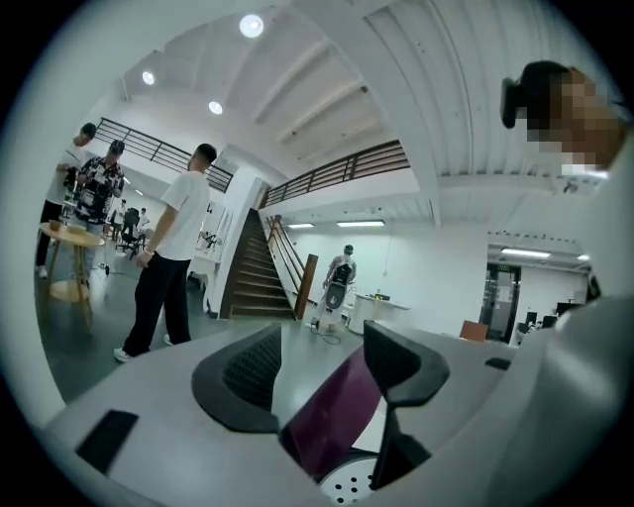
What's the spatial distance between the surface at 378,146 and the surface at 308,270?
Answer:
Around 301 cm, point to point.
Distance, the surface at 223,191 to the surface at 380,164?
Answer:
Around 556 cm, point to point.
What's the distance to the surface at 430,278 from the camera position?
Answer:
The depth is 248 cm.
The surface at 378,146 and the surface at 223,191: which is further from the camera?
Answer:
It would be the surface at 223,191.
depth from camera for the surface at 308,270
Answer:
That's 282 cm.
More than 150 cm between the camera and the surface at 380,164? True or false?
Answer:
True
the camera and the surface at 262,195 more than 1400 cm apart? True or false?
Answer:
False
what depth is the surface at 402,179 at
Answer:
Estimated at 198 cm.
